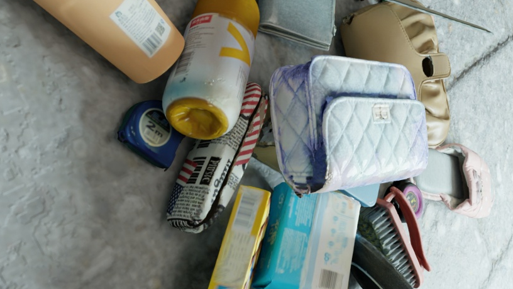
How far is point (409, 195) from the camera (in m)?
0.778
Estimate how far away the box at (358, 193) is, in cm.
67.1
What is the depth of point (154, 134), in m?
0.508
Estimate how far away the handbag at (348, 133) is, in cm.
61.2
